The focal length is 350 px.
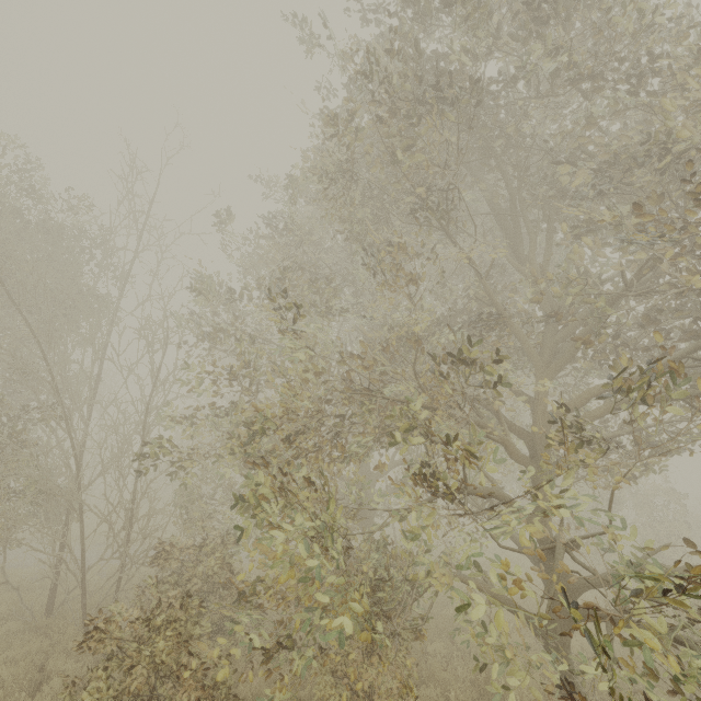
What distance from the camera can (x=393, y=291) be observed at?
5852mm

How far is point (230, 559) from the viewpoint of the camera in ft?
28.4

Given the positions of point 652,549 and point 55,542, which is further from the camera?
point 55,542

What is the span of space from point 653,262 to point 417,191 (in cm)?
376

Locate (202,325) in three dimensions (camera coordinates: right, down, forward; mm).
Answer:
(-4026, -669, 9508)

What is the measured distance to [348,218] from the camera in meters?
7.74

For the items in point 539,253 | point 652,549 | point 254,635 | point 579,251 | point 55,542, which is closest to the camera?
point 652,549

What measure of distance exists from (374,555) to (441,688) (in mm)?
3260

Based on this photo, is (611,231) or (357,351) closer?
(611,231)

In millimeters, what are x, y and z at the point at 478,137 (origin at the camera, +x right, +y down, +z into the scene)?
(2840, -4741, 7801)

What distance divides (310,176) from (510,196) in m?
4.35

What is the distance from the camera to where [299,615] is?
3.22m

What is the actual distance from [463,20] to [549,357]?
5.95 m

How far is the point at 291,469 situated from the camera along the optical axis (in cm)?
534

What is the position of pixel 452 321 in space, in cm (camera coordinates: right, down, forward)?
(271, -77, 928)

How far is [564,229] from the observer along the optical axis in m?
6.02

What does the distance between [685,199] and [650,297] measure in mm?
1939

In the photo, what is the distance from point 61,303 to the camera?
888 centimetres

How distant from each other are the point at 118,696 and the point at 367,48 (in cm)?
962

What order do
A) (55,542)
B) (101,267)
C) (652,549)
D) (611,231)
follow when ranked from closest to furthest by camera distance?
(652,549)
(611,231)
(55,542)
(101,267)

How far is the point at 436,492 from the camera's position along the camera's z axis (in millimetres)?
4230

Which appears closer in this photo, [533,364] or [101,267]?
[533,364]
